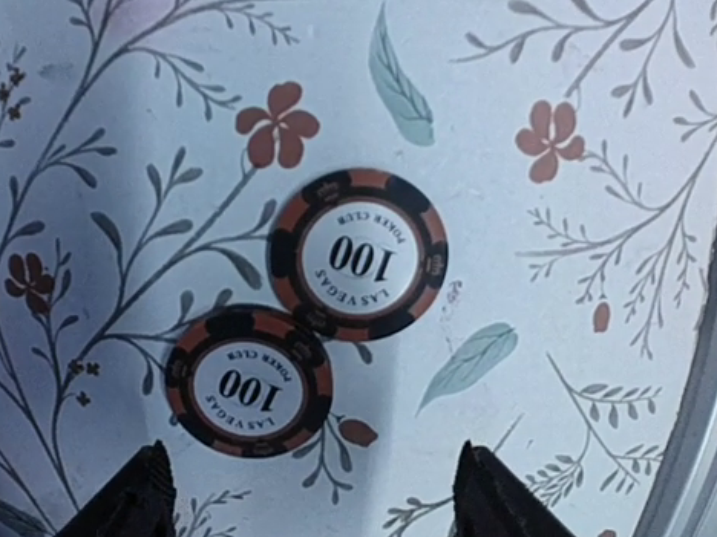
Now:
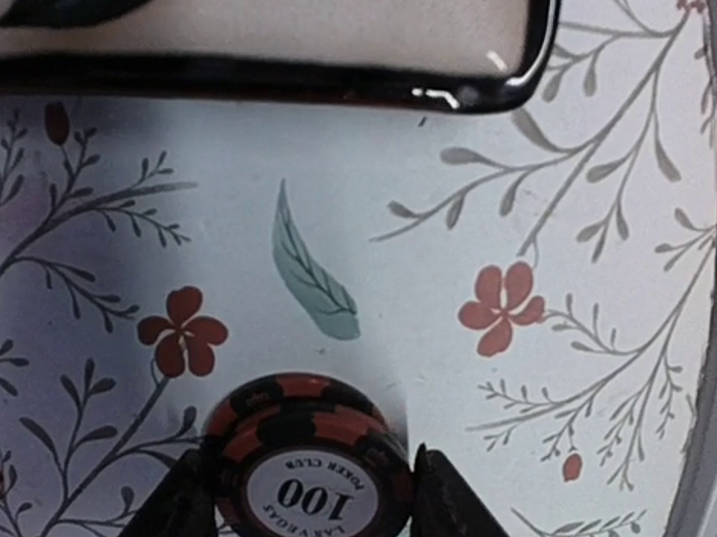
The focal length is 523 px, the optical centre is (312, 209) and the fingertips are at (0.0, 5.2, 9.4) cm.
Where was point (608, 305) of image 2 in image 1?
[636, 159]
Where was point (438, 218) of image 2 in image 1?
[504, 52]
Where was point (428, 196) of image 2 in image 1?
[497, 33]
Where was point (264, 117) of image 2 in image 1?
out of view
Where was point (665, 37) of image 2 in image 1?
out of view
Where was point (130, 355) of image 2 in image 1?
[223, 144]
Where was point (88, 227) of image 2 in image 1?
[206, 23]
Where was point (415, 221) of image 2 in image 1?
[486, 51]
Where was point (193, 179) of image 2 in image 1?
out of view
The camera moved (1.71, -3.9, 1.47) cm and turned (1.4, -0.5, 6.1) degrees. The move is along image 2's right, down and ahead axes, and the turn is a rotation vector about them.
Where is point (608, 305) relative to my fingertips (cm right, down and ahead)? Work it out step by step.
In image 1: (636, 159)
Lens distortion: too large to triangulate
Depth: about 9.8 cm
Right of the camera: about 6.3 cm
Down from the camera: about 2.0 cm
Offset = (right, down, depth) - fingertips = (6.3, 2.0, 9.8) - (0.0, 5.2, 9.4) = (6.3, -3.2, 0.4) cm
Between the fingers? no
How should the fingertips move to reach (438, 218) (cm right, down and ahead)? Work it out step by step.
In image 1: (504, 52)
Lens distortion: too large to triangulate
Depth: about 9.5 cm
Right of the camera = (x - centre x) * depth / focal length = (438 - 312) * 9.5 / 523 = 2.3 cm
Down from the camera = (y - centre y) * depth / focal length = (218 - 209) * 9.5 / 523 = 0.2 cm
Offset = (right, down, depth) - fingertips = (2.3, 0.2, 9.5) - (0.0, 5.2, 9.4) = (2.3, -5.0, 0.1) cm
Between the fingers? no
